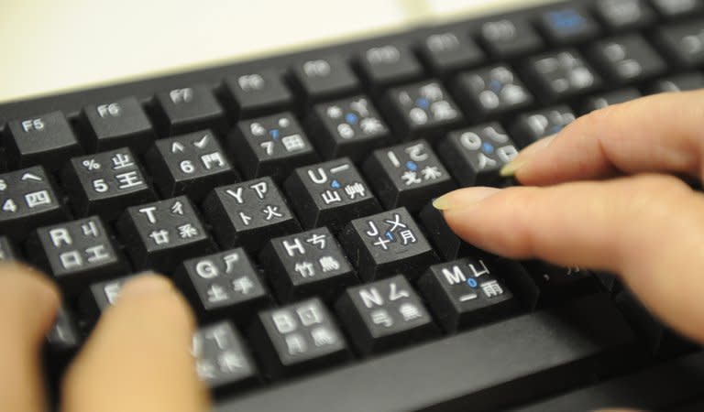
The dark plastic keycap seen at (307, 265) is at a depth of 25.2 centimetres.
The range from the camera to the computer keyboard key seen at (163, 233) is 25.2 centimetres.
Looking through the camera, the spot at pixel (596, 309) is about 26.1 centimetres away.
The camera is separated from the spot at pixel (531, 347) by 25.3 centimetres.
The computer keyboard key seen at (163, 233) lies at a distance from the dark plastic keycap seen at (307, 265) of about 2.5 centimetres.
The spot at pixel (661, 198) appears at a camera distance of 24.8 centimetres.
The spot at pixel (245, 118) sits 28.1 centimetres from the camera.
